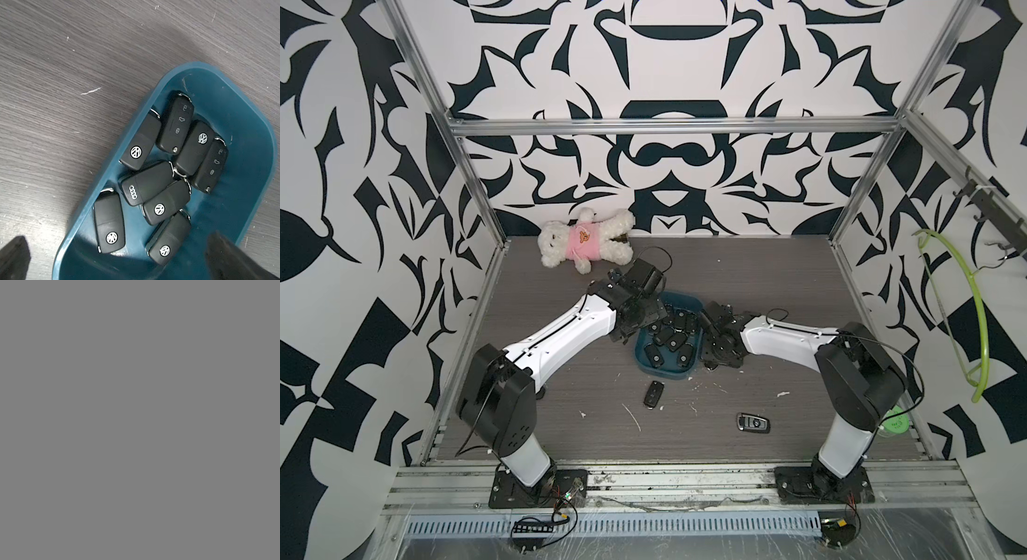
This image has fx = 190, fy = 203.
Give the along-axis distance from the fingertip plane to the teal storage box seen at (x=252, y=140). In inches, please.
Roughly 5.0 inches

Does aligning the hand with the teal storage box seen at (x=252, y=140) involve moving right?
Yes

